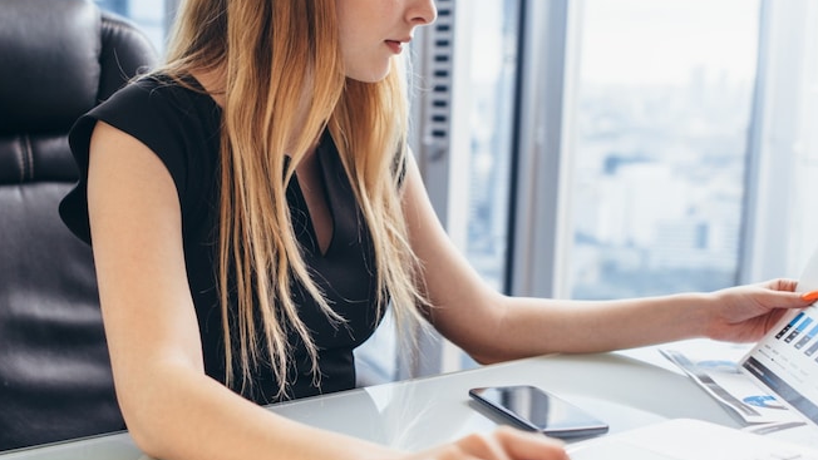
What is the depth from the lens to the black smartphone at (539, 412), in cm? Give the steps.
Edges: (482, 388), (595, 436)
Physical span parallel to the image plane ≈ 11.0 cm
Span in the image = √((595 - 482)² + (436 - 388)²) = 123 px
Focal length ≈ 990 px
Depth = focal length × physical span / span in the image = 990 × 11.0 / 123 = 88.5 cm
